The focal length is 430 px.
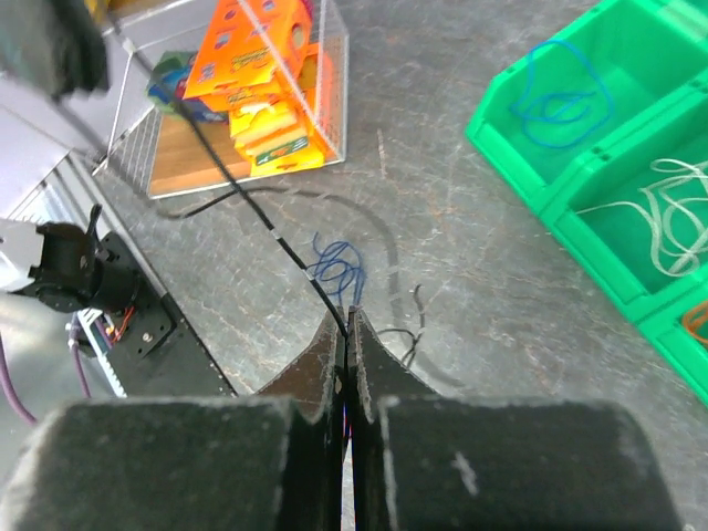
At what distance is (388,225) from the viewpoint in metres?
0.482

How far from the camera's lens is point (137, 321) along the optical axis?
21.69 inches

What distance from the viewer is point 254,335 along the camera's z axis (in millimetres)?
498

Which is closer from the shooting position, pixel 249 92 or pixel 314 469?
pixel 314 469

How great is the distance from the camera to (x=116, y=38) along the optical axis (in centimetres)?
59.0

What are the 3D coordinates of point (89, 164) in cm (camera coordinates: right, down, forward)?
(-42.9, -16.6, 69.9)

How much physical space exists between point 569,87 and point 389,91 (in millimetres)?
202

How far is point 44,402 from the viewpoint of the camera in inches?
22.69

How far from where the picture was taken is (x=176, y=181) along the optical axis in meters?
0.600

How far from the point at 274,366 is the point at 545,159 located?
14.25 inches

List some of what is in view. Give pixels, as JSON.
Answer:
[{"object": "black cable", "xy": [262, 218]}]

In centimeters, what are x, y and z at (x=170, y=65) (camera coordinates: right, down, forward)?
(-24.2, -26.8, 57.3)

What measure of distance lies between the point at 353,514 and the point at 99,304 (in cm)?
53.9

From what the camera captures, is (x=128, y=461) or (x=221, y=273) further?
(x=221, y=273)

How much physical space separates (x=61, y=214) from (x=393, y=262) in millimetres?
552

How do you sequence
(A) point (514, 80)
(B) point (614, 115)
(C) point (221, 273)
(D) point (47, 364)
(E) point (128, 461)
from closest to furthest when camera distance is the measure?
(E) point (128, 461) < (A) point (514, 80) < (B) point (614, 115) < (C) point (221, 273) < (D) point (47, 364)

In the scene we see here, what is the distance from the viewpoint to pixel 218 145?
0.591m

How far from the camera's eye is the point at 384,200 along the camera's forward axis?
49.2cm
